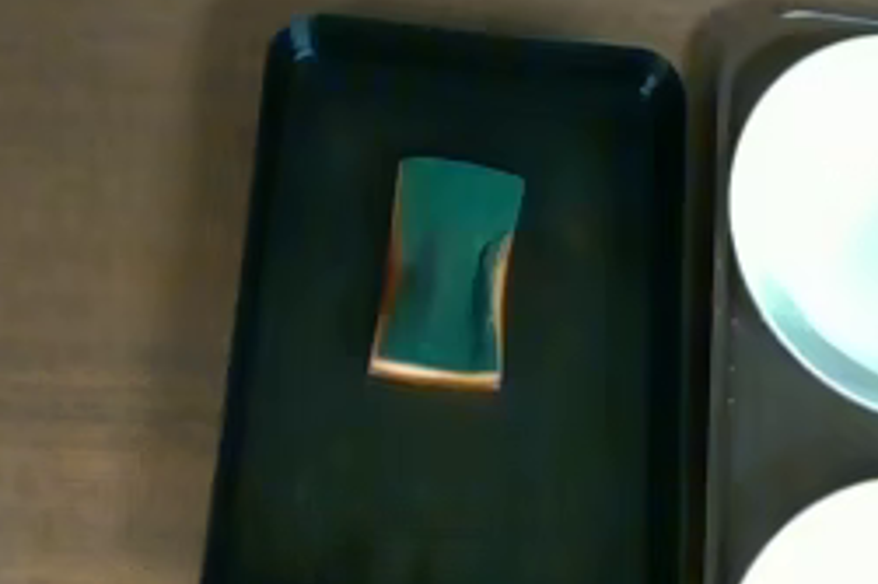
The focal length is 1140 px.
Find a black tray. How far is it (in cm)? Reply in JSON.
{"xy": [442, 533], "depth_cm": 48.3}
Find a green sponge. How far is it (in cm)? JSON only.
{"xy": [435, 344], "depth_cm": 48.4}
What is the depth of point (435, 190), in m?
0.503
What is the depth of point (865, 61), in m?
0.558
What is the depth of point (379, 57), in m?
0.534
